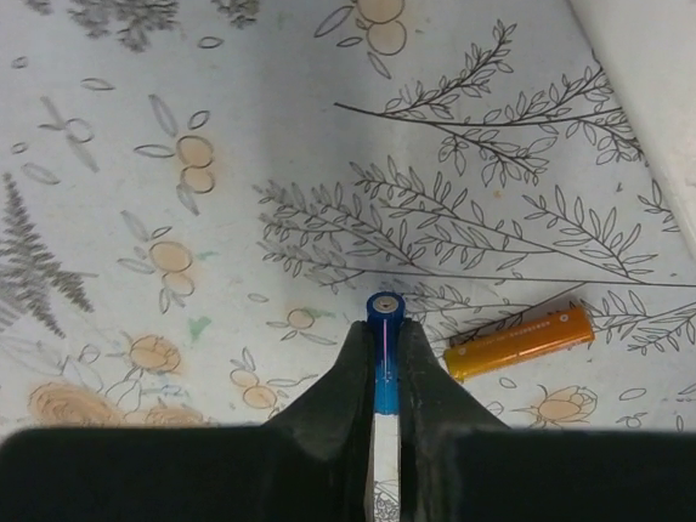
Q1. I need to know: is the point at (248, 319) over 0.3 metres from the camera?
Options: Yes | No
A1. No

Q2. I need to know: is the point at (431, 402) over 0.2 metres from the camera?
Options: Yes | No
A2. No

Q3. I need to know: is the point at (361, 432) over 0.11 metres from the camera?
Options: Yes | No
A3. No

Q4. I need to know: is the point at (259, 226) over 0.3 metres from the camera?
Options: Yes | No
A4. No

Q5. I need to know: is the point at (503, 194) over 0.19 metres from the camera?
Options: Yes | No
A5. No

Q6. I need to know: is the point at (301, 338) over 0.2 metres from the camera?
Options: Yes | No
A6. No

